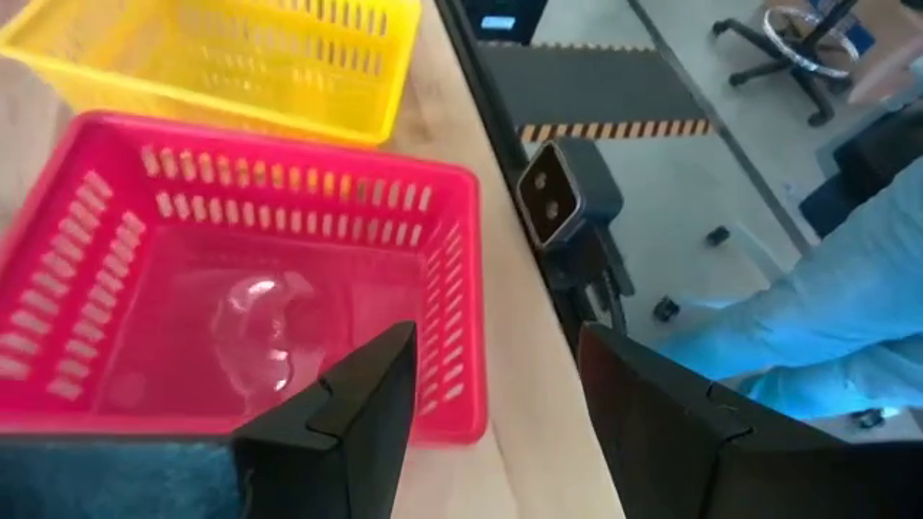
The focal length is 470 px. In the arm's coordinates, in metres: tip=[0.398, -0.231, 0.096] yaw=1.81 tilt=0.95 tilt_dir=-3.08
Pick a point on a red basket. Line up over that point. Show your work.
Red basket: at (183, 218)
Going straight down, the gripper lands at: (452, 415)
Error right in the picture: about -0.119 m
Error up in the picture: about 0.089 m
Picture right, in the arm's axes = (cos(yaw), sin(yaw)) = (cos(1.81), sin(1.81)) = (-0.237, 0.972)
Picture up, in the arm's axes = (-sin(yaw), cos(yaw)) = (-0.972, -0.237)
Move = error right * picture right + error up * picture up = -0.119 * (-0.237, 0.972) + 0.089 * (-0.972, -0.237) = (-0.058, -0.137) m
New position = tip + move = (0.398, -0.231) + (-0.058, -0.137) = (0.340, -0.368) m
Length of the move = sqrt((-0.058)^2 + (-0.137)^2) = 0.149 m
Lined up before the move (within 0.02 m)? 0.149 >= 0.02, so no
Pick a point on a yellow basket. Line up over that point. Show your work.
Yellow basket: at (280, 67)
Going straight down, the gripper lands at: (452, 415)
Error right in the picture: about -0.102 m
Error up in the picture: about 0.209 m
Picture right, in the arm's axes = (cos(yaw), sin(yaw)) = (cos(1.81), sin(1.81)) = (-0.237, 0.972)
Picture up, in the arm's axes = (-sin(yaw), cos(yaw)) = (-0.972, -0.237)
Move = error right * picture right + error up * picture up = -0.102 * (-0.237, 0.972) + 0.209 * (-0.972, -0.237) = (-0.179, -0.149) m
New position = tip + move = (0.398, -0.231) + (-0.179, -0.149) = (0.219, -0.380) m
Length of the move = sqrt((-0.179)^2 + (-0.149)^2) = 0.233 m
Lined up before the move (within 0.02 m)? 0.233 >= 0.02, so no
